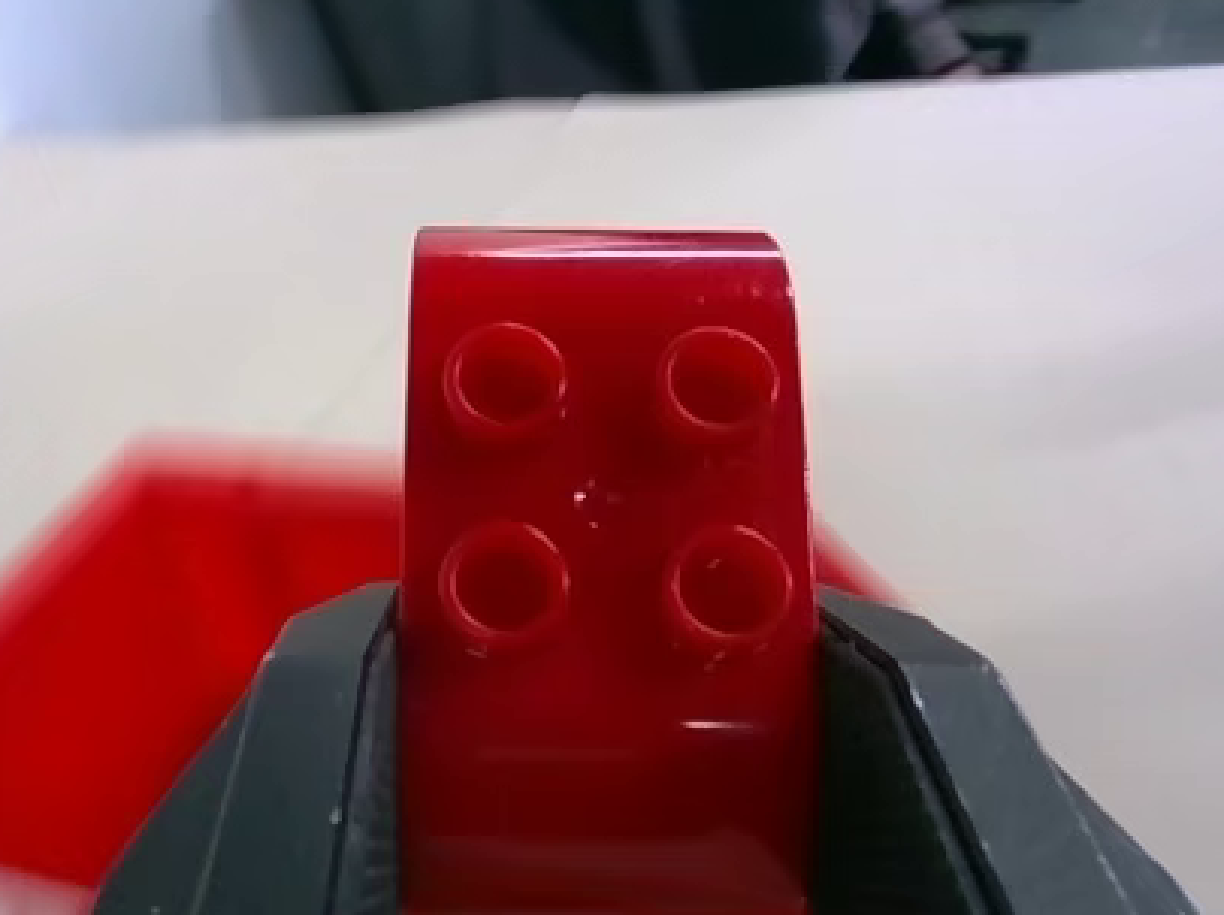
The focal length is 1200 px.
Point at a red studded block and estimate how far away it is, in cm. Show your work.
Pixel: (605, 578)
Edges: (403, 576), (811, 576)
Span in pixels = 811 - 403 = 408 px
True span ~ 3.0 cm
Distance = focal length * true span / span in pixels = 1200 * 3.0 / 408 = 8.8 cm
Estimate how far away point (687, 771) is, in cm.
8.6
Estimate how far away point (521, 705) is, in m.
0.09
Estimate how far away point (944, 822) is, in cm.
6.6
